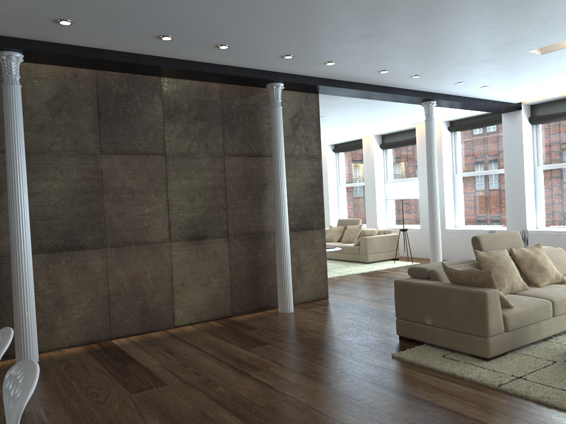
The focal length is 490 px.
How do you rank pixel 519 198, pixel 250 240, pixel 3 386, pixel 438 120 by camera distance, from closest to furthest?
pixel 3 386
pixel 250 240
pixel 519 198
pixel 438 120

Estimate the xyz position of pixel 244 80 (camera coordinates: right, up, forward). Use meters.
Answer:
(-0.46, 1.59, 5.92)

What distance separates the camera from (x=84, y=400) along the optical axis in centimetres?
360

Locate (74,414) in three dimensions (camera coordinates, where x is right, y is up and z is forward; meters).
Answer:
(-1.43, -1.39, 3.36)

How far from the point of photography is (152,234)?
5539 millimetres

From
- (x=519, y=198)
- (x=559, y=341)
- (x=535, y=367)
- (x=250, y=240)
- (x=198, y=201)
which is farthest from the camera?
(x=519, y=198)

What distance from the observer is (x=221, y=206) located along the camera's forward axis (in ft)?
19.8

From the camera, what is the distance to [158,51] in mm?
5012

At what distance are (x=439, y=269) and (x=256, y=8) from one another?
2863mm

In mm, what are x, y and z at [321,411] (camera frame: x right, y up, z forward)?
(252, -1308, 3209)

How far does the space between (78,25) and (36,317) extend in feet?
9.26

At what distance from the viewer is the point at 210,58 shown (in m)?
5.34

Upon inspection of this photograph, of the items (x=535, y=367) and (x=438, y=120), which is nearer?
(x=535, y=367)

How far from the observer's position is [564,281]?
5199 mm

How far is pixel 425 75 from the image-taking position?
6528 mm

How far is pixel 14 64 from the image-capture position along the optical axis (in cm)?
455

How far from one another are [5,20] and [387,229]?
28.4 ft

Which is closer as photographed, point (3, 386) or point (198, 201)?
point (3, 386)

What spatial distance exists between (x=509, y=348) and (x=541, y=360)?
10.0 inches

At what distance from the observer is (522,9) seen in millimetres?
4348

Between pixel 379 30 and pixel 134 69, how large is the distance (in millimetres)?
2583

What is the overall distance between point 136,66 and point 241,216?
7.06 ft

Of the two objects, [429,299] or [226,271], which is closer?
[429,299]
